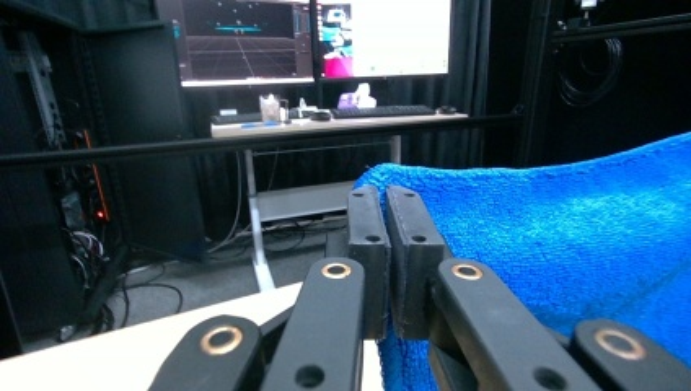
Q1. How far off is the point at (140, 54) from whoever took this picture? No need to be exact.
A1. The depth is 4 ft.

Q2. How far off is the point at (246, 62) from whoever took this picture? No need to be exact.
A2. The depth is 5 ft.

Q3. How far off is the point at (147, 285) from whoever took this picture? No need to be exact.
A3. The depth is 5 ft.

